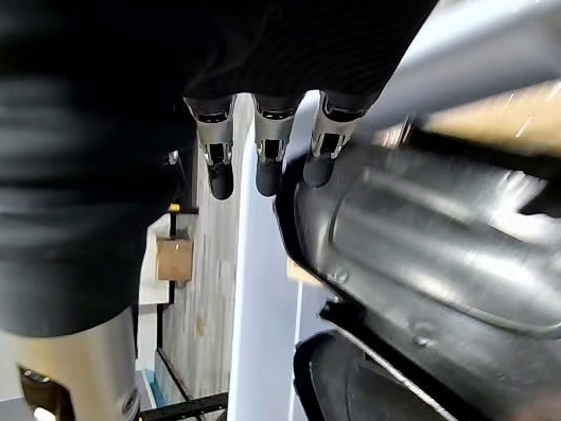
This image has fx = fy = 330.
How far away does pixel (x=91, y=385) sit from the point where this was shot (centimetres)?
6 cm.

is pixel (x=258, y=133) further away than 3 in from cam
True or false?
True.

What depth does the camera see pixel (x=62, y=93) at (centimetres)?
4 cm.

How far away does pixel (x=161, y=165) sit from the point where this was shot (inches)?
2 in.

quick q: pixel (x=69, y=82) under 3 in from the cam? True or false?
True.

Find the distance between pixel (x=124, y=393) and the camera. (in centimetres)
7 cm.

